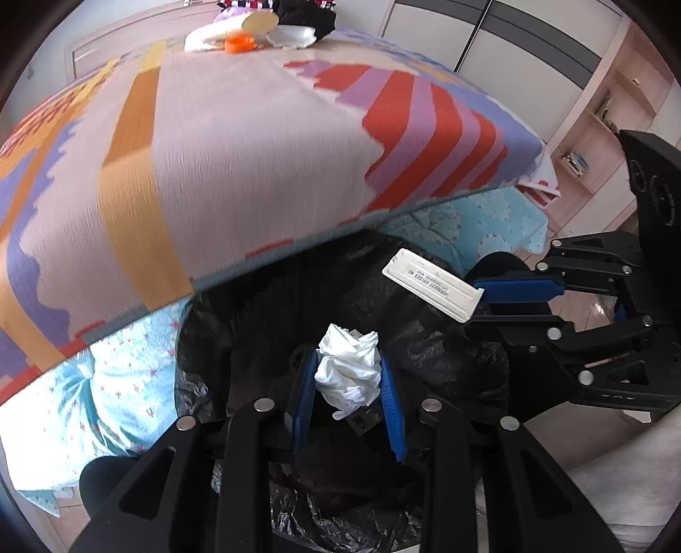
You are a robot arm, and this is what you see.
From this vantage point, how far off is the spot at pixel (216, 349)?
About 0.155 m.
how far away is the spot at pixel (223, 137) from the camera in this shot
About 0.085 m.
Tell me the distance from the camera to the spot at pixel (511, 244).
About 0.588 m.
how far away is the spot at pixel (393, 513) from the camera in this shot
About 0.108 m.
